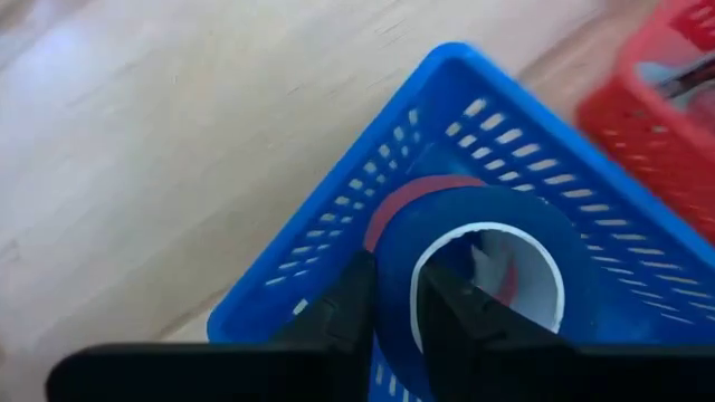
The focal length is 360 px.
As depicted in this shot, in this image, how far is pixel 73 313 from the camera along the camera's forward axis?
18.4 centimetres

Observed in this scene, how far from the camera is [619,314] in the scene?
0.17m

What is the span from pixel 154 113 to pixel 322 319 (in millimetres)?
165

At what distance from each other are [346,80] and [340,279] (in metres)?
0.12

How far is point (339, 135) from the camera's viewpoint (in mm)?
183

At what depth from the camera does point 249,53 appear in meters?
0.18

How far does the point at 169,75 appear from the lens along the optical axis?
0.18 metres

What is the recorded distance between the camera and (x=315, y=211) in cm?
12.8

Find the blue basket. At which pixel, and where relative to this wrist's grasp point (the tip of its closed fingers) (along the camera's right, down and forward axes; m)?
(334,241), offset (-0.022, -0.002, 0.054)

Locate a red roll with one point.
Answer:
(403, 201)

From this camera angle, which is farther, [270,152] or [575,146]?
[270,152]

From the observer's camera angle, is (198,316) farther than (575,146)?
Yes

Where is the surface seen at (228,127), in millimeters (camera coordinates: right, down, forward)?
(-67, -39, 182)

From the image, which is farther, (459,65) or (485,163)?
(485,163)

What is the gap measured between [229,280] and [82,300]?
7.7 centimetres

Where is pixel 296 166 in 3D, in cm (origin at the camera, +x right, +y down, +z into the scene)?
(-3.2, -1.9, 18.3)

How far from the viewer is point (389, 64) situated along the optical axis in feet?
0.60

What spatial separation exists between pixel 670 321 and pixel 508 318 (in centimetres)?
15.1

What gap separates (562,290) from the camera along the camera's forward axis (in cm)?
10.4
